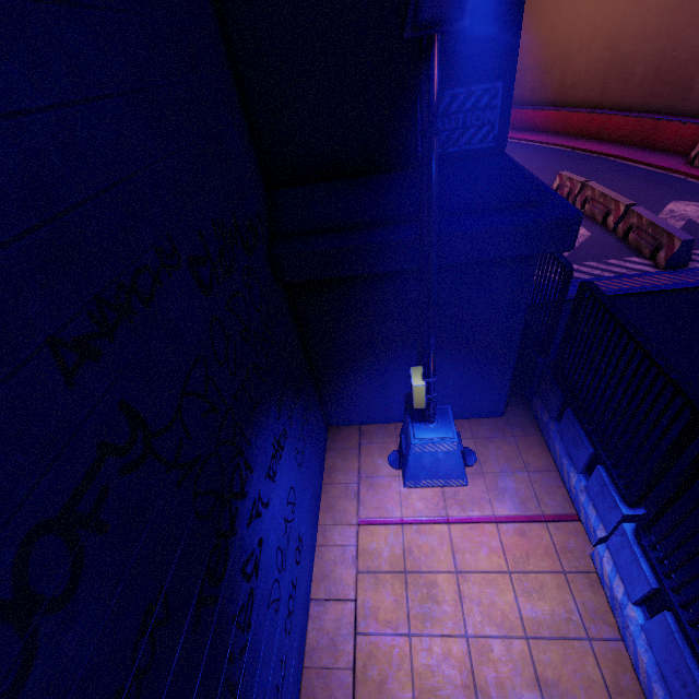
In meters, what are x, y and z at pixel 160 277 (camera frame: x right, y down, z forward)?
(-1.23, -0.46, 2.26)

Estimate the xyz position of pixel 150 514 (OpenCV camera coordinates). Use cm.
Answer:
(-114, 95, 200)

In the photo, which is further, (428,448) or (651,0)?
(651,0)

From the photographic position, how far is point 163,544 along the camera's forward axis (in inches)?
82.2

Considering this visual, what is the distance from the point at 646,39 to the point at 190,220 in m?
24.4

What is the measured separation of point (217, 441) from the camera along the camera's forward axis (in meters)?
2.80

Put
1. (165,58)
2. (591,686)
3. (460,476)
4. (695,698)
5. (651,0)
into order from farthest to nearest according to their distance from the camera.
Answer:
(651,0) → (460,476) → (591,686) → (695,698) → (165,58)

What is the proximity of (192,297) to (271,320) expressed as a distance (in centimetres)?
167

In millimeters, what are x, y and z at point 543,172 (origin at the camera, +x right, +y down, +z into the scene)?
(9508, -8704, 17141)

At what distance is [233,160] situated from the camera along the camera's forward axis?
140 inches

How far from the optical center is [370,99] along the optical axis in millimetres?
3883

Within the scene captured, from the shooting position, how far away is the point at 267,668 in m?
3.35

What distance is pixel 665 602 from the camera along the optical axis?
356cm

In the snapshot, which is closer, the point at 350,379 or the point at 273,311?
the point at 273,311

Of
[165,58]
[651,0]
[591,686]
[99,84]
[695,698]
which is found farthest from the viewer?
[651,0]

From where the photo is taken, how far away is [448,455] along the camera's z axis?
5438mm

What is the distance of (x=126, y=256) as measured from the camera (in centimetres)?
199

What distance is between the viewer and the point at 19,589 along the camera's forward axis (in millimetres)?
1309

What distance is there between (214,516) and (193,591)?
0.48 meters

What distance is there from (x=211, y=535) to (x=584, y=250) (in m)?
12.8

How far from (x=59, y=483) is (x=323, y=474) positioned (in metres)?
5.15

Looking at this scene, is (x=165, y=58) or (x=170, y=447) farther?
(x=165, y=58)

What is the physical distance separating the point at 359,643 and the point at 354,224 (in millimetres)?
5304
